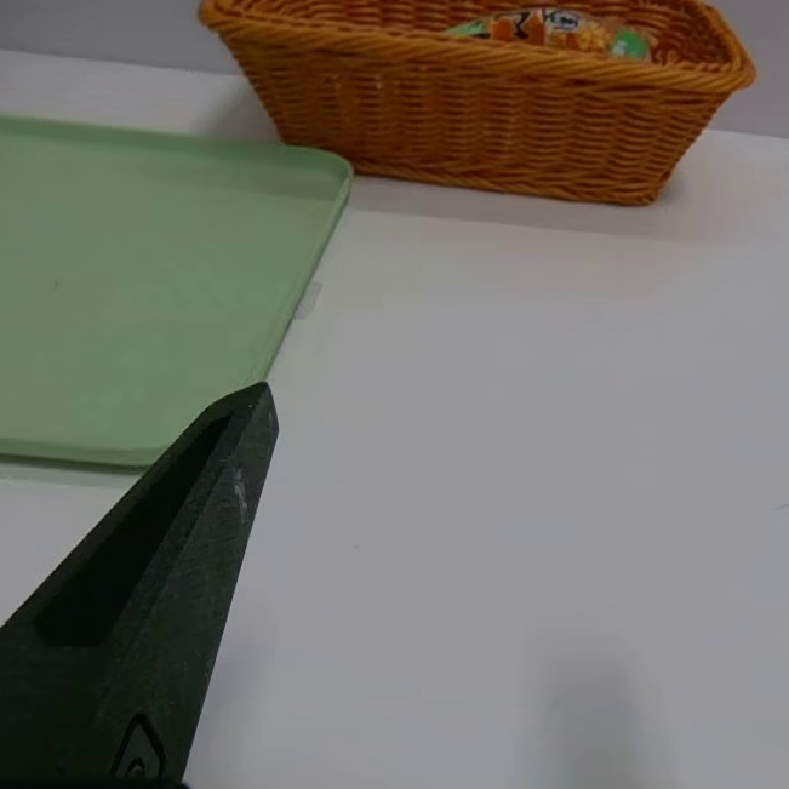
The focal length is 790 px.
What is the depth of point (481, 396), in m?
0.313
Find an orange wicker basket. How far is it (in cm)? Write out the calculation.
Position in the image: (447, 110)
Opposite edges: (262, 102), (722, 102)
Span in pixels = 722 − 262 = 460 px
Real span ≈ 24.9 cm
Depth = focal length × real span / span in pixels = 790 × 24.9 / 460 = 42.8 cm
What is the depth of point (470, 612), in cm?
23.3
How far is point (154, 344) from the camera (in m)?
0.316
